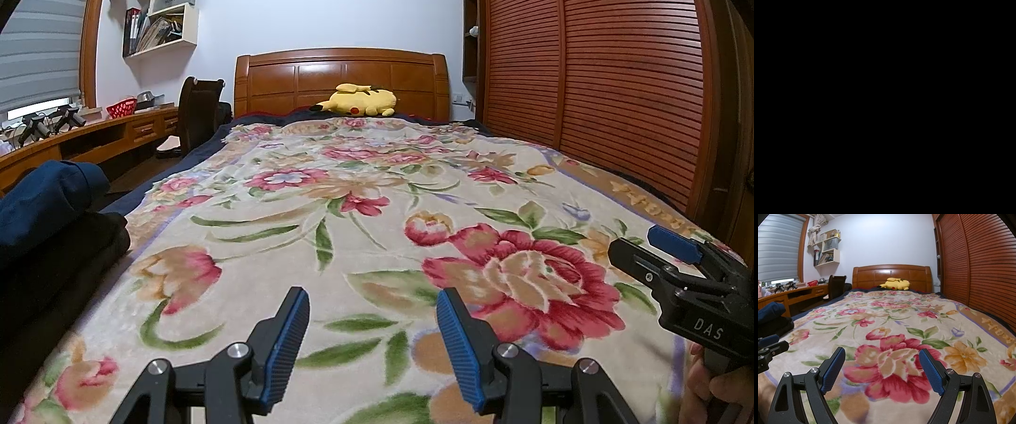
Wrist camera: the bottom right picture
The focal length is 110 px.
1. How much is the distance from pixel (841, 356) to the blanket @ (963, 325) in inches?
~21.9 inches
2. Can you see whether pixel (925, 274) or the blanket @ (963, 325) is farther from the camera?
Looks like pixel (925, 274).
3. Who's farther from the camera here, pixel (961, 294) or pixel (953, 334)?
Farther: pixel (961, 294)
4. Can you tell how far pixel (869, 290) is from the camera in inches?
Approximately 65.8 inches.
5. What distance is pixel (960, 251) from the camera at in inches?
I'd estimate 32.4 inches.
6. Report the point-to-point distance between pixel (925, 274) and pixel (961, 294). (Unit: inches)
I get 37.6 inches.
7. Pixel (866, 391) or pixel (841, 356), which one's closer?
That's pixel (841, 356).
